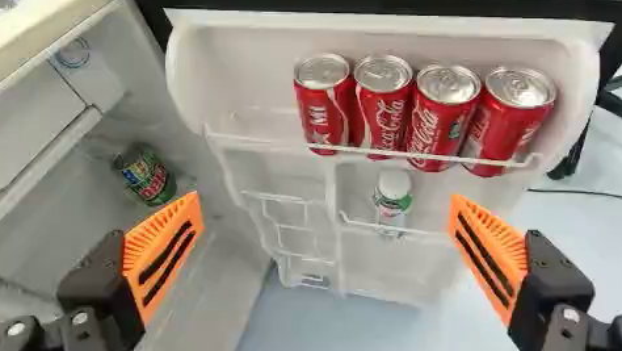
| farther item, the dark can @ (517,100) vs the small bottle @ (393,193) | the small bottle |
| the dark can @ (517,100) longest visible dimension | 84 millimeters |
